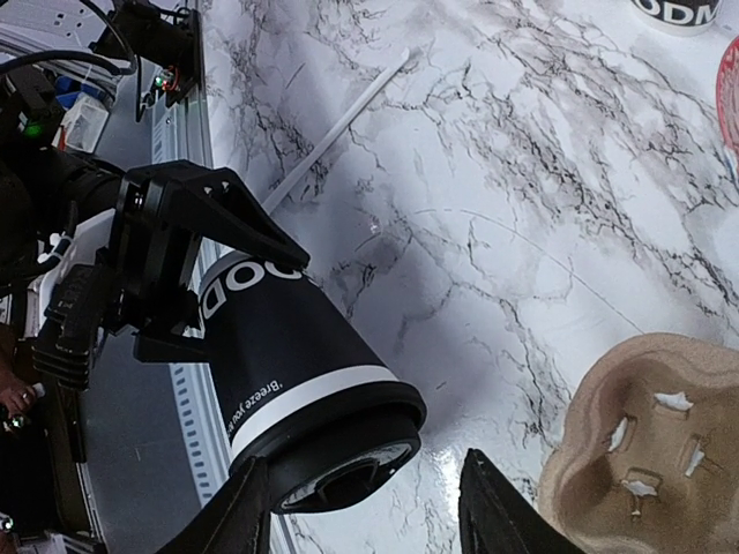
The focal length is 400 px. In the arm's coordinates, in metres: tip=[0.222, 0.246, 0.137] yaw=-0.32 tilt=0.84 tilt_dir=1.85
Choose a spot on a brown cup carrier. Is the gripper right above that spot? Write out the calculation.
Brown cup carrier: at (640, 478)
Spot straight below the gripper: (487, 411)
Gap right in the image ≈ 0.084 m
Gap up in the image ≈ -0.038 m
Image right, in the arm's axes = (cos(yaw), sin(yaw)) = (cos(-0.32), sin(-0.32)) = (0.949, -0.315)
Image up, in the arm's axes = (-sin(yaw), cos(yaw)) = (0.315, 0.949)
Move = gap right * image right + gap up * image up = 0.084 * (0.949, -0.315) + (-0.038) * (0.315, 0.949) = (0.068, -0.063) m
New position = tip + move = (0.222, 0.246) + (0.068, -0.063) = (0.290, 0.183) m
Distance to move = sqrt(0.068^2 + (-0.063)^2) = 0.093 m
Lined up (within 0.02 m)? 0.093 >= 0.02, so no
